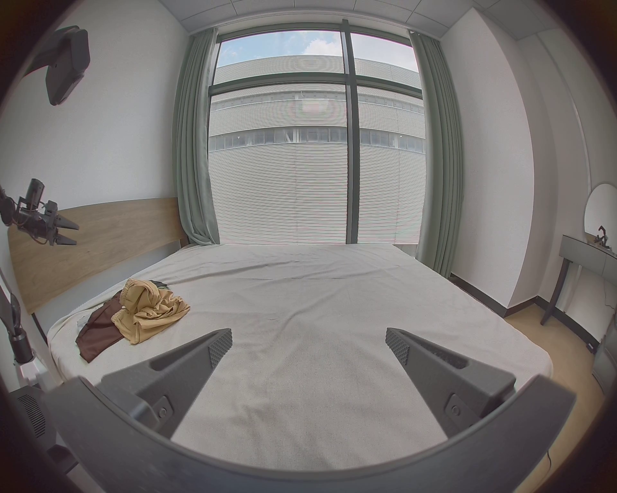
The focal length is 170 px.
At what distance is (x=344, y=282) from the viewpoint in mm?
776

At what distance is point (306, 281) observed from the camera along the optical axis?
31.46 inches

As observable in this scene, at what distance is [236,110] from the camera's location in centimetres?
125.2

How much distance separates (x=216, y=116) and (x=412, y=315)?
2136 millimetres

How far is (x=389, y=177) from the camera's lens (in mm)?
1368

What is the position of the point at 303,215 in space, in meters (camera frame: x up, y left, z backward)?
(0.296, 0.048, -1.536)

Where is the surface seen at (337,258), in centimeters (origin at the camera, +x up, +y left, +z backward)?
(-7.7, -19.1, -110.2)

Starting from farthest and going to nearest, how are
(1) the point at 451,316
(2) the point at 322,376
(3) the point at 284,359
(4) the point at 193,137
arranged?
(4) the point at 193,137 → (1) the point at 451,316 → (3) the point at 284,359 → (2) the point at 322,376

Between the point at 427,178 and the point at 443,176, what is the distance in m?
0.181

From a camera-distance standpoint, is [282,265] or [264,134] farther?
[264,134]

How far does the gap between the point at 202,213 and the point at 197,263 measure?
1.974 feet

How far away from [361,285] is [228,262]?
83.5 cm

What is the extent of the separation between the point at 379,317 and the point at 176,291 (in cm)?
89.1

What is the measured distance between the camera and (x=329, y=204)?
152.6 cm

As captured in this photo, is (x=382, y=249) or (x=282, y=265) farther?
(x=382, y=249)

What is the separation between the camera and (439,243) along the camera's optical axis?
137.6cm

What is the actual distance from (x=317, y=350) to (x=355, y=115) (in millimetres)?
1692

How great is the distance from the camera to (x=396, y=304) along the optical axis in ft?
1.917

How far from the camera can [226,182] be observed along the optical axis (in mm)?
1416

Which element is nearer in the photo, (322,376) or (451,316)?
(322,376)

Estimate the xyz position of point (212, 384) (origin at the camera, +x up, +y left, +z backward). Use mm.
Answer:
(-321, 224, -286)

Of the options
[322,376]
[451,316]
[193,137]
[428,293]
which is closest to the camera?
[322,376]

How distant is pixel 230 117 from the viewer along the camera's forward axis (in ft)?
4.151
